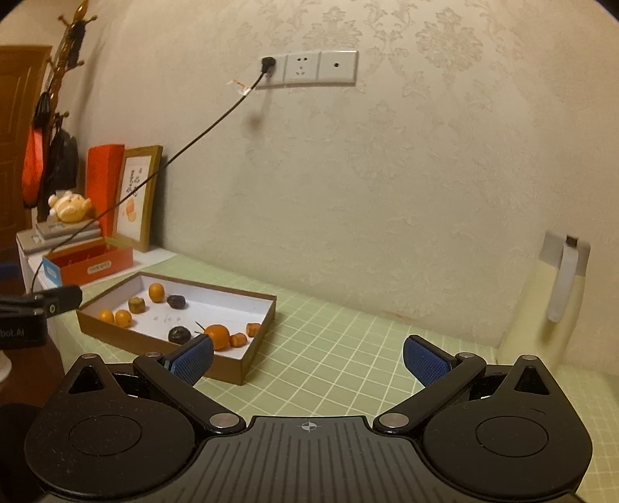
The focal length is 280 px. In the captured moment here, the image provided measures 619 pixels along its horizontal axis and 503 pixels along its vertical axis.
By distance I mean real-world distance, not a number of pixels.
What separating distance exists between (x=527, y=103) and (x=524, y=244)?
0.29 m

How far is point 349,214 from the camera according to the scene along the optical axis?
1.989 ft

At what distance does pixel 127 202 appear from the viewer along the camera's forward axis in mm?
858

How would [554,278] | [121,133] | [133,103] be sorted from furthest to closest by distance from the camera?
[121,133], [133,103], [554,278]

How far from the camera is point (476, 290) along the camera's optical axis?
0.52 meters

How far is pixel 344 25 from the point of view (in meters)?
0.48

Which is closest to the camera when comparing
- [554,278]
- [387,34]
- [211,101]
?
[554,278]

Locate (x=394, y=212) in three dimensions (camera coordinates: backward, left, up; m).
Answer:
(-0.564, -0.171, 0.111)

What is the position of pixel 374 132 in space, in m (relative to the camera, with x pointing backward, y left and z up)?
(-0.537, -0.133, 0.277)

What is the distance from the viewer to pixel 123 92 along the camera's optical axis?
0.86m

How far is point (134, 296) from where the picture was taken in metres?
0.55

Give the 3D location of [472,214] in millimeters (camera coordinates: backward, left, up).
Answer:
(-494, -317, 102)

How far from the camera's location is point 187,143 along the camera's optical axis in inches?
29.76

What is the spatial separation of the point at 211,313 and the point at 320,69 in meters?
0.57

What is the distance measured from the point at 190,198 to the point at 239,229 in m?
0.21

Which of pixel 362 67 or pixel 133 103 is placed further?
pixel 133 103

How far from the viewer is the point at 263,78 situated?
59.7 cm

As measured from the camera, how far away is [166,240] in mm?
884

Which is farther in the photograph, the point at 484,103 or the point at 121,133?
the point at 121,133

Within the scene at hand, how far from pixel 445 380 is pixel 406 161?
0.54m

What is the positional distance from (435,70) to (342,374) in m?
0.60

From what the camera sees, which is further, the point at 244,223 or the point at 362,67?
the point at 244,223

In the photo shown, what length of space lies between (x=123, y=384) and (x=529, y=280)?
0.56 metres
